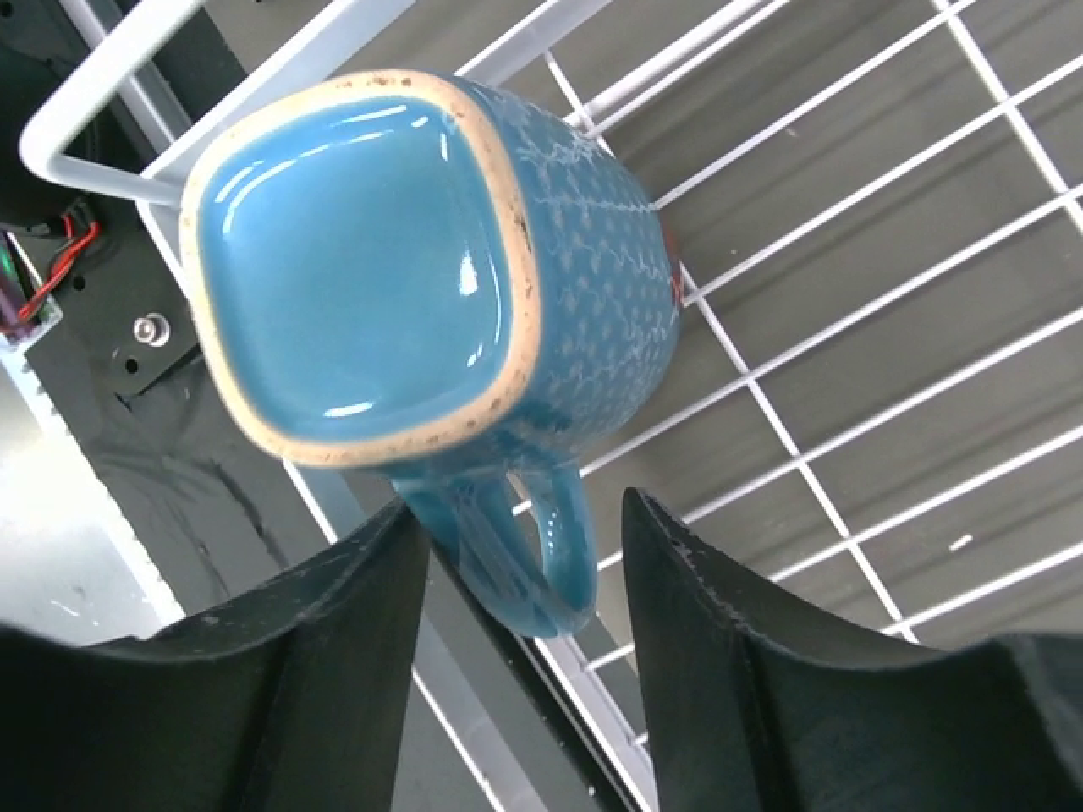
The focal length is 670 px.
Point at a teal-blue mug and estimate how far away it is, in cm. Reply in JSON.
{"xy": [437, 283], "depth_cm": 8.4}
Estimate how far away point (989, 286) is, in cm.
20.0
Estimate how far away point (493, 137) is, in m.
0.08
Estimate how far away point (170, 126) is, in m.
0.26
